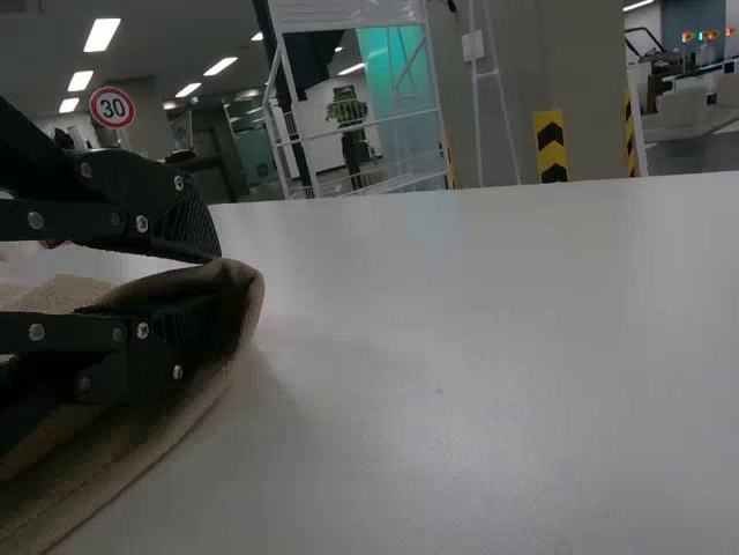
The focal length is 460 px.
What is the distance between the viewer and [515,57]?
2.051 metres

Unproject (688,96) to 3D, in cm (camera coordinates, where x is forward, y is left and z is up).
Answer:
(544.7, -379.9, 216.0)

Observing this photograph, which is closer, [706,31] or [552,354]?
[552,354]

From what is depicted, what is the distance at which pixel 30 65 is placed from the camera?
5.715m

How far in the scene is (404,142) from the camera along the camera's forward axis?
8.796 ft

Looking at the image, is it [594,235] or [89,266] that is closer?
[594,235]

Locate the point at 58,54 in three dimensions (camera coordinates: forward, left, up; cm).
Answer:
(569.4, 399.5, 278.3)

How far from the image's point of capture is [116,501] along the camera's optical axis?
5.10 inches

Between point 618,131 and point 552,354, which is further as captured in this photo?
point 618,131

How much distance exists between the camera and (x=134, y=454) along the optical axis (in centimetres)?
13.8

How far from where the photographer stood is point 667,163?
14.274 feet

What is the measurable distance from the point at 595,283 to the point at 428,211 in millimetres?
234

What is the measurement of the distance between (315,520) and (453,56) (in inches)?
98.74

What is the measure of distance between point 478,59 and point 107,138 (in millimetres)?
6959

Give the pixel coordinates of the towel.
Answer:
[241,303]

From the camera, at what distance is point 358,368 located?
0.173 m

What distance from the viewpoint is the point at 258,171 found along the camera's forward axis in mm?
8112

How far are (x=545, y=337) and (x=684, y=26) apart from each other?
12.143 m
